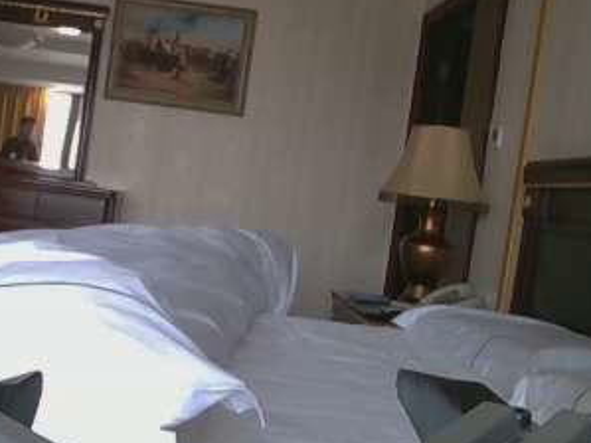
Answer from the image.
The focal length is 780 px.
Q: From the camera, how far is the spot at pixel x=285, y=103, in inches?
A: 174 in.
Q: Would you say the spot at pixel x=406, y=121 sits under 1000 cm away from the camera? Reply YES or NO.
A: YES.
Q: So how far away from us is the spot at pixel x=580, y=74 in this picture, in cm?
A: 269 cm.
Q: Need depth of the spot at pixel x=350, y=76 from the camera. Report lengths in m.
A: 4.47 m.
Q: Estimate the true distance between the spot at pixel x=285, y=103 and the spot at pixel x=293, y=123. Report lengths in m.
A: 0.12 m.
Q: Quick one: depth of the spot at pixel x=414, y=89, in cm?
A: 447 cm.
